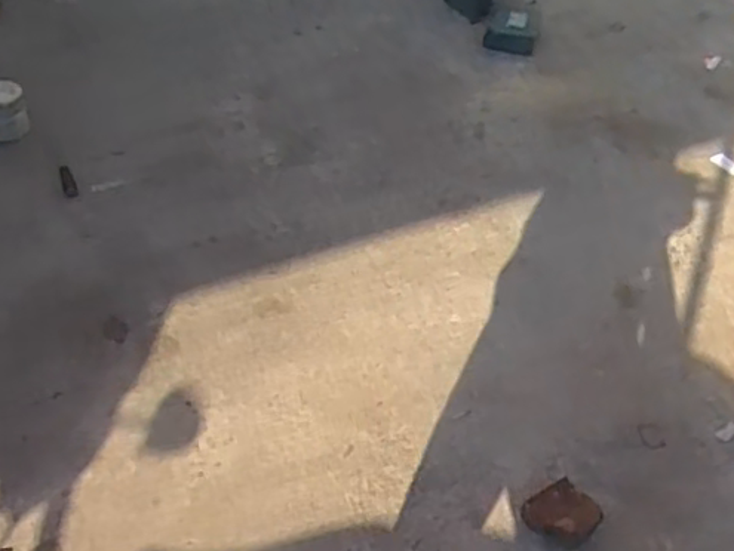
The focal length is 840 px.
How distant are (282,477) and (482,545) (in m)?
0.361

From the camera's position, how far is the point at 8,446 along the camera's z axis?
1.466m

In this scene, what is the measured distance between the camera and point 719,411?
159.6 centimetres

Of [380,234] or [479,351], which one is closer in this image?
[479,351]

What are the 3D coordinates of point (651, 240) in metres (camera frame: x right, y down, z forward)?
(0.658, -0.080, 1.929)

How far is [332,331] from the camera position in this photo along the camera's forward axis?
1700 millimetres

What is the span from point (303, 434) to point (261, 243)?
0.516m

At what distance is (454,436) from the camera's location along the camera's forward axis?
155.4cm

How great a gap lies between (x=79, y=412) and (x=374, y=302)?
23.89 inches

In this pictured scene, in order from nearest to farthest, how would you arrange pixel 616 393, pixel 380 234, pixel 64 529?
pixel 64 529 < pixel 616 393 < pixel 380 234

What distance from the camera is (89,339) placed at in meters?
1.643

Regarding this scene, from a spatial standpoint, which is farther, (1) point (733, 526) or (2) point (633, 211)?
(2) point (633, 211)

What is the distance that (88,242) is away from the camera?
1862 mm

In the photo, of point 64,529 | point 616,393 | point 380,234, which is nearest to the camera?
point 64,529

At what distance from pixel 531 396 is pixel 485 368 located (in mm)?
106

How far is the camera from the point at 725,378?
1.663 m

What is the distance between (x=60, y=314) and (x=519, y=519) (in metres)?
0.984

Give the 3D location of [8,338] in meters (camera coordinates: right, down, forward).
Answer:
(-0.691, 0.121, 1.635)

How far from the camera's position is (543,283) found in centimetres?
183.3

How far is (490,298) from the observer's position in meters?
1.778

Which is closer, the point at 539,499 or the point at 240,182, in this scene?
the point at 539,499

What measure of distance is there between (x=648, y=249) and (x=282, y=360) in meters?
0.877

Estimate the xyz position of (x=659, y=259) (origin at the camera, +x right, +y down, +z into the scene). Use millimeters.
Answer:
(658, -35, 1880)
